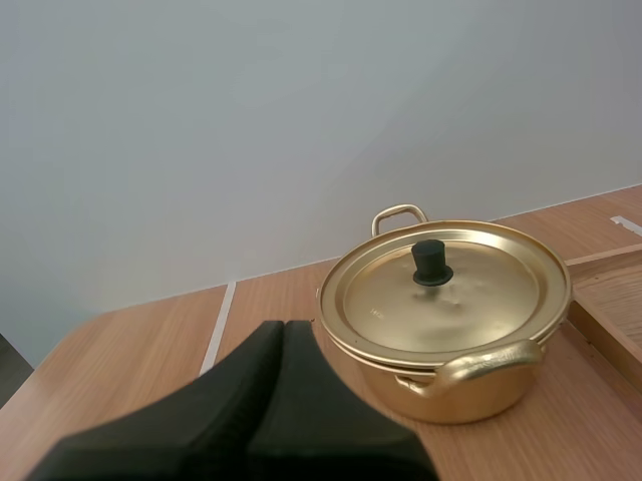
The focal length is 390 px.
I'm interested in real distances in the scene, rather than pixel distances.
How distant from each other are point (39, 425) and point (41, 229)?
22.5 cm

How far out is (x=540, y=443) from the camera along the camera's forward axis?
0.230m

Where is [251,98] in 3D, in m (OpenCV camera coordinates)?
(-0.079, -0.145, 0.399)

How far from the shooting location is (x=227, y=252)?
0.484 m

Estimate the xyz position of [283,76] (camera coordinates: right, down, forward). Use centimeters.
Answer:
(-4.5, -16.4, 39.1)

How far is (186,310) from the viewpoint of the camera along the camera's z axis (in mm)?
470

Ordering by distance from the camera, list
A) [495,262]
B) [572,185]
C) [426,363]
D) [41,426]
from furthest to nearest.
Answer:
[572,185]
[41,426]
[495,262]
[426,363]

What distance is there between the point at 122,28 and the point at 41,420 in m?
0.370

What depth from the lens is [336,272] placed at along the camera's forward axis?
0.325 m

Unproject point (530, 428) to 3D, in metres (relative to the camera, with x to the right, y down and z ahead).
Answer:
(0.125, 0.117, 0.239)

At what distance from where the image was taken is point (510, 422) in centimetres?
24.6

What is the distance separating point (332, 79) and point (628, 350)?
0.334 metres

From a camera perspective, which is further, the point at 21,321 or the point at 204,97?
the point at 21,321

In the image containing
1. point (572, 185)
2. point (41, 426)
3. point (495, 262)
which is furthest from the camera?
point (572, 185)

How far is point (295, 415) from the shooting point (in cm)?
6.2

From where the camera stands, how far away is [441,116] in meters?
0.419

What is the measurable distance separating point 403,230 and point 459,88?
0.178 m

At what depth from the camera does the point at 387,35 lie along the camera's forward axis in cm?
37.8

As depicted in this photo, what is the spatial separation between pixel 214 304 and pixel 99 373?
13.5cm

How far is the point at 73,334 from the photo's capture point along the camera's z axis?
481 mm

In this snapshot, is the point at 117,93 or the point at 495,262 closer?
the point at 495,262

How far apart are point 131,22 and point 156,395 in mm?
344
